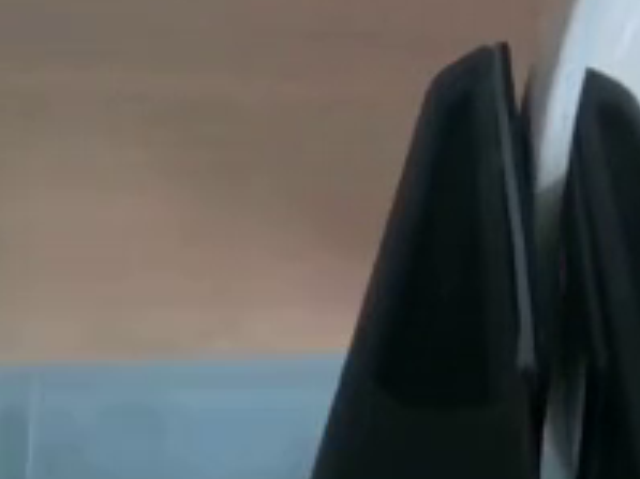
> What's the distance to the surface at [512, 24] from the camera position (centimeters)?
27.8 centimeters
> What's the distance to the surface at [178, 364] from the camera position (centimeters)?
26.2 centimeters
> need distance the surface at [262, 319] to the surface at [255, 69]
I need it in centimeters.
6.5 centimeters
> Less than 16 centimeters between the lens and the surface at [262, 33]?
no
> The surface at [59, 223] is how far from the camera (centimeters)?
27.0 centimeters
> What's the distance from my viewpoint to the surface at [62, 262] (centimeters)?
26.8 centimeters
> So how far away from us is the surface at [255, 69] in this picture (centimeters)?
27.7 centimeters
> 20 centimeters: is the surface at [262, 319] farther than that from the camera?
yes
